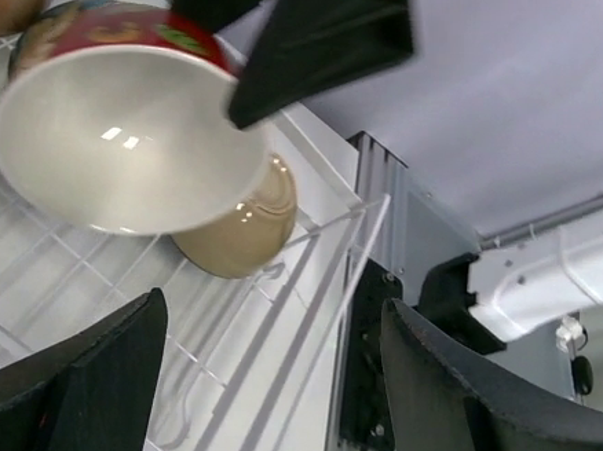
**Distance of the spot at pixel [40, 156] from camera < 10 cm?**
No

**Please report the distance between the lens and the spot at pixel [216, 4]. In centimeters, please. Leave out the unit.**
26.2

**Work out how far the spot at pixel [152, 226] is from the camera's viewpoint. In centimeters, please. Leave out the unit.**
27.3

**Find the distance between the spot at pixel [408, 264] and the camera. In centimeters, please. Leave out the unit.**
67.1

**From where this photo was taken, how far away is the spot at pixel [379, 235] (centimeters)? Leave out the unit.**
65.1

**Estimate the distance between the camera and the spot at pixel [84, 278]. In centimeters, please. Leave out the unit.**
37.4

